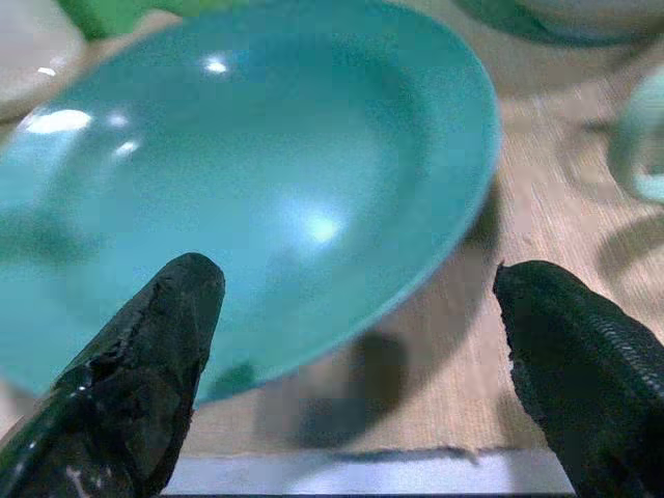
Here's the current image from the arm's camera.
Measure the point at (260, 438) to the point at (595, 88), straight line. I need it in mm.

200

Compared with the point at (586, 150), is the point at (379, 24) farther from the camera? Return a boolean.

true

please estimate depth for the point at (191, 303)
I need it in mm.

85

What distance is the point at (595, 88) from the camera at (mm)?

186

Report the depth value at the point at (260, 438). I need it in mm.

133

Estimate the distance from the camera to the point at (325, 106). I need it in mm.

205

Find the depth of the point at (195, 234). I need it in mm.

181

